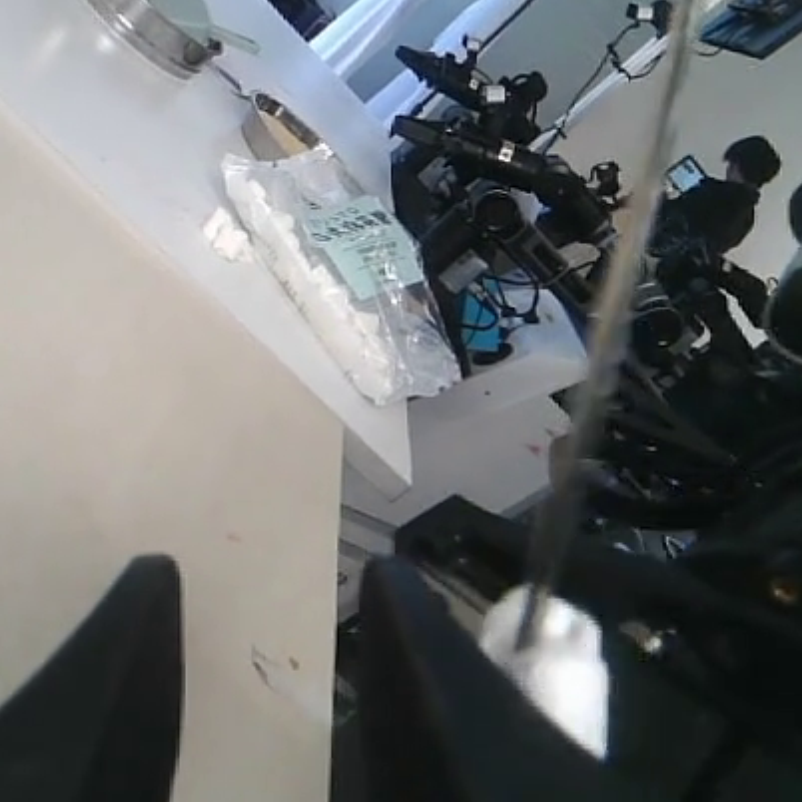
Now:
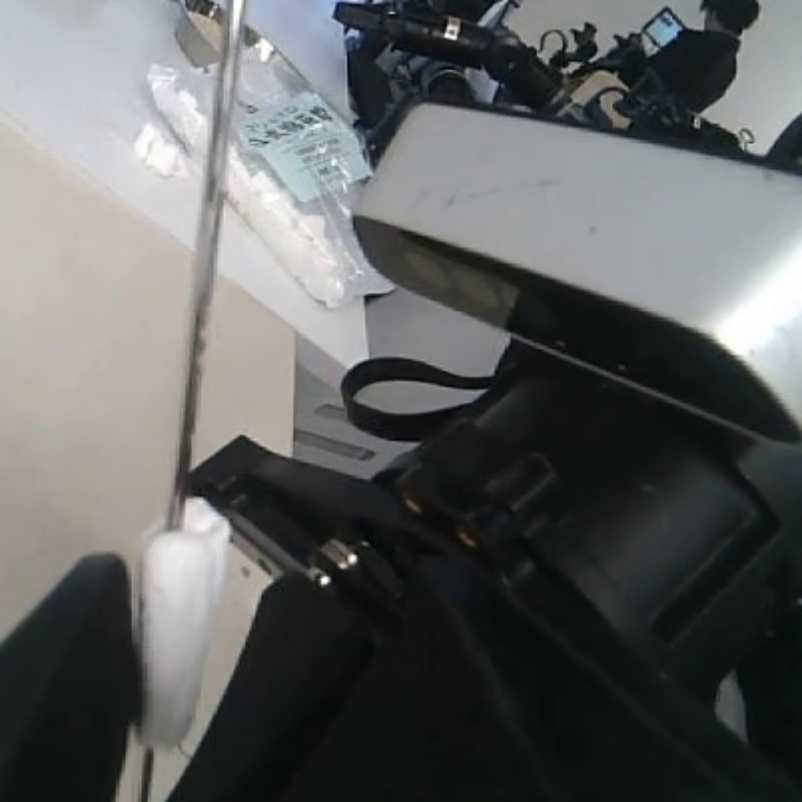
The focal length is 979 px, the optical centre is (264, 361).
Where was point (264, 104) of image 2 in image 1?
[326, 203]
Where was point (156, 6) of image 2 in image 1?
[226, 101]
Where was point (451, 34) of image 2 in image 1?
[505, 157]
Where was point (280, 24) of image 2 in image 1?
[332, 129]
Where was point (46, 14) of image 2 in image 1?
[128, 95]
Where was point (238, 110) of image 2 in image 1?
[302, 205]
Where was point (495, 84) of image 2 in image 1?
[543, 208]
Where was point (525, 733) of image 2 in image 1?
on the gripper
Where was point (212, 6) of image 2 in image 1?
[278, 107]
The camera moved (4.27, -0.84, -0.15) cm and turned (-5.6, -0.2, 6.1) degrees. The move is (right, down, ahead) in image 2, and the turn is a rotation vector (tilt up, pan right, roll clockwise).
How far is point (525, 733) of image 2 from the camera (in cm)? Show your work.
Same point in image 1: it moves with the camera, so can't triangulate
Estimated depth ≈ 7.9 cm
